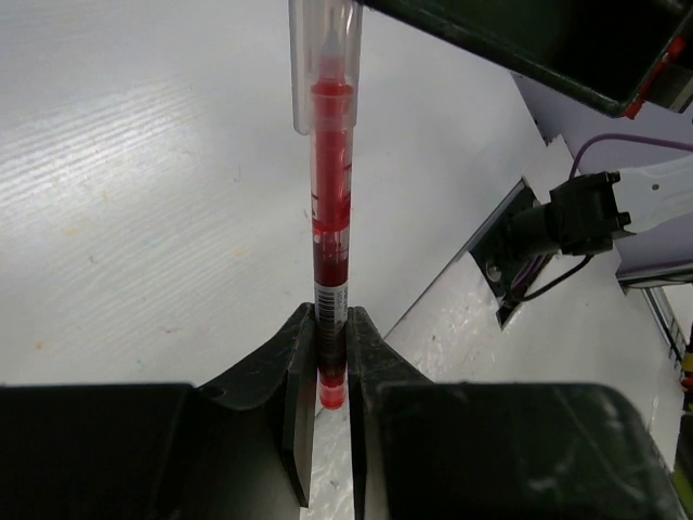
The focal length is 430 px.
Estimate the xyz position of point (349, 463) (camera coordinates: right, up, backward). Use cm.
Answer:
(0.0, -16.1, -34.6)

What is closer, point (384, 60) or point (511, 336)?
point (384, 60)

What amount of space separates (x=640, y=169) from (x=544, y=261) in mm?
206

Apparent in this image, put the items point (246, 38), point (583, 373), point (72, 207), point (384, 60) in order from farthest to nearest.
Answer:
1. point (583, 373)
2. point (384, 60)
3. point (246, 38)
4. point (72, 207)

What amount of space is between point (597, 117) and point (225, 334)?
0.706 metres

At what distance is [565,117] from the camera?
73.1 centimetres

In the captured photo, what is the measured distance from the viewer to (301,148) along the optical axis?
1.260 feet

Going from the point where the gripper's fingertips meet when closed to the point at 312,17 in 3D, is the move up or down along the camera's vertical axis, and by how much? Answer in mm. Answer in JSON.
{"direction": "up", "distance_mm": 63}

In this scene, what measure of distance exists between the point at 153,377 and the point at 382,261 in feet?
0.762

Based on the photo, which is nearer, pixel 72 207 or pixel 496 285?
pixel 72 207

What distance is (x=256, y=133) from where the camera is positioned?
35.7 centimetres

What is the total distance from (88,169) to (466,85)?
494 mm

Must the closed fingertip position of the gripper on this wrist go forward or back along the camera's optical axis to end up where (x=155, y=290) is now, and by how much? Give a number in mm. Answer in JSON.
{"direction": "forward", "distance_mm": 134}

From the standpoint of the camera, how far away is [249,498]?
2.45 inches

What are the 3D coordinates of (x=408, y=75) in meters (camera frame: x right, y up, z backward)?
(0.071, 0.230, -0.508)

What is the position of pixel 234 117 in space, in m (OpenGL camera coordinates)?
(-0.095, 0.122, -0.347)

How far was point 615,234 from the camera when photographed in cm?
44.1

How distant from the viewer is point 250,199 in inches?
13.47

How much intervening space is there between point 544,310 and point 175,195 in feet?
1.654

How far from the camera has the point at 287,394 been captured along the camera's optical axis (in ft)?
0.261

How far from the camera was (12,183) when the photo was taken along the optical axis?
0.800 feet

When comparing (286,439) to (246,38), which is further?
(246,38)

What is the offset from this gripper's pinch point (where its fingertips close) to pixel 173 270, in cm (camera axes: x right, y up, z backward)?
(-11.6, 1.3, -14.4)

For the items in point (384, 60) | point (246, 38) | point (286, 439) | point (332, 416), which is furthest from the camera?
point (384, 60)

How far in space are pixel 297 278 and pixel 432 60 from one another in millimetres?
369

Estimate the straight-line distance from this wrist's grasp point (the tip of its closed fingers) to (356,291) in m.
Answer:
0.245

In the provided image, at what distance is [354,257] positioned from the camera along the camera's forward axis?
0.400 m
